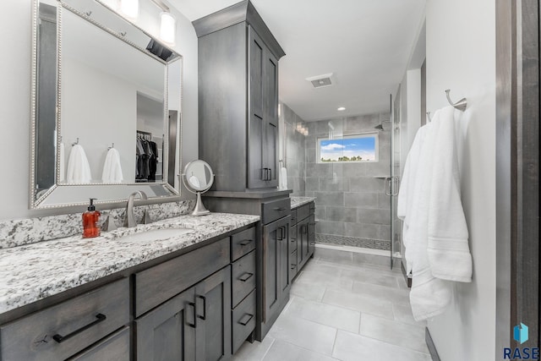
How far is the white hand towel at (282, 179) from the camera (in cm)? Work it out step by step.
Edges: (282, 166), (283, 190)
Actual size ≈ 35.6 cm
Size in the image = √((283 - 282)² + (190 - 166)²) = 24 px
Focal length ≈ 220 px
Distance = focal length × actual size / size in the image = 220 × 35.6 / 24 = 326.3 cm
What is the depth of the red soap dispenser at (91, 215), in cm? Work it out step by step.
Edges: (91, 198), (91, 238)
Actual size ≈ 18.7 cm
Size in the image = 238 - 198 = 40 px
Distance = focal length × actual size / size in the image = 220 × 18.7 / 40 = 102.8 cm
